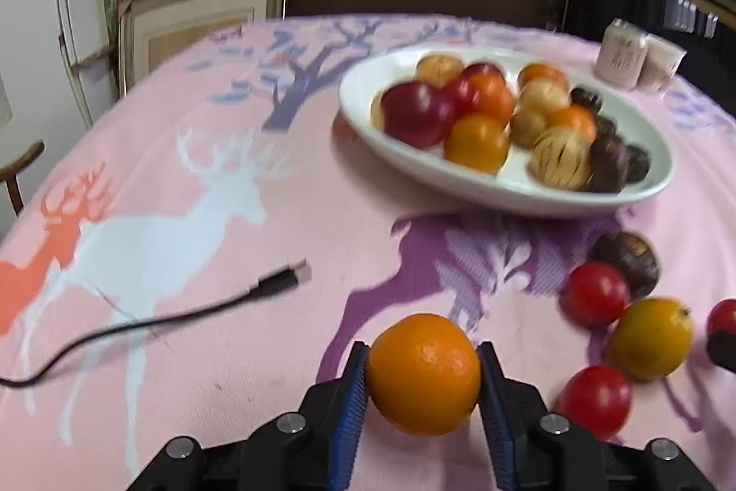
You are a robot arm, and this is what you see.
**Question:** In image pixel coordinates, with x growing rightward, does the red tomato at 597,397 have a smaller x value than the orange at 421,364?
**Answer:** No

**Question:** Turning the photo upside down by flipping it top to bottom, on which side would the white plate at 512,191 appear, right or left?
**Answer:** Right

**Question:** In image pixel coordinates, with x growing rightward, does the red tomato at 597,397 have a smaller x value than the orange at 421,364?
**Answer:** No

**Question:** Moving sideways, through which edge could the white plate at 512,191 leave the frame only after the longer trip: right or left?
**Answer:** Left

